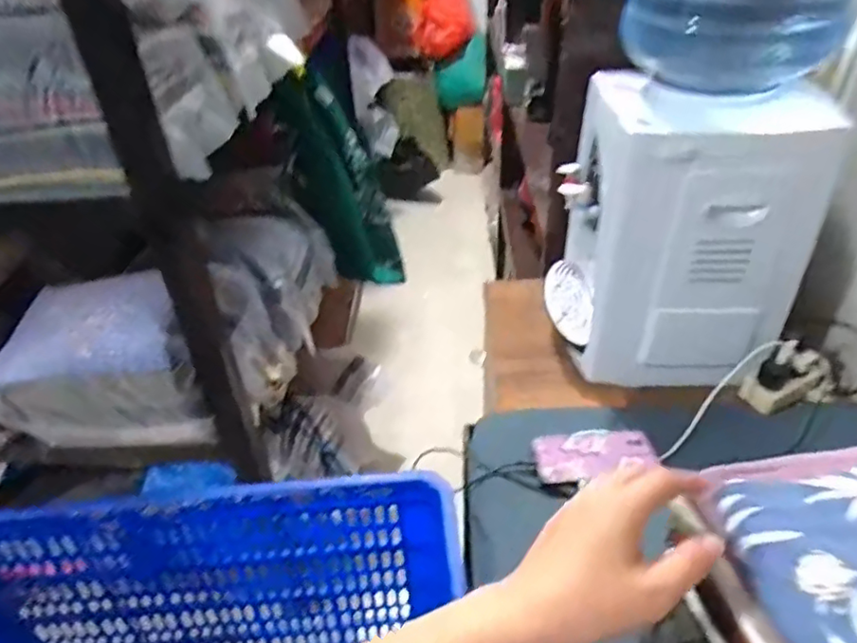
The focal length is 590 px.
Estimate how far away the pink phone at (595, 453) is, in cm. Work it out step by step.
Opposite edges: (535, 464), (654, 448)
Actual size parallel to the image plane ≈ 17.0 cm
Size in pixels = √((654 - 535)² + (464 - 448)²) = 120 px
Distance from the camera = focal length · actual size / size in pixels = 590 · 17.0 / 120 = 83.6 cm
